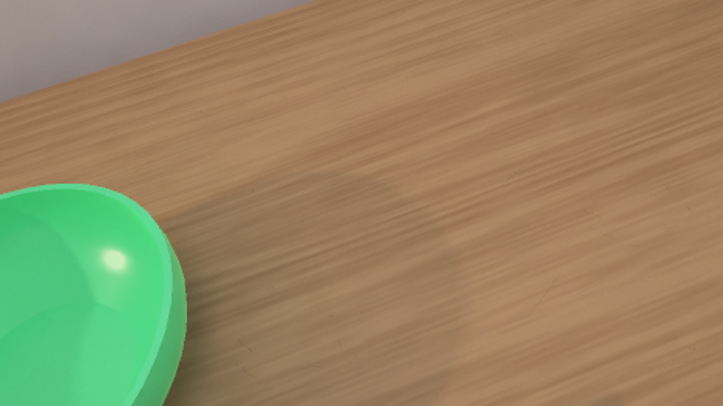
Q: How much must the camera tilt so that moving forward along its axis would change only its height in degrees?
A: 41
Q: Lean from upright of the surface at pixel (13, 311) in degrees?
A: 63
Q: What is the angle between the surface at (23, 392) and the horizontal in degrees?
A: 0
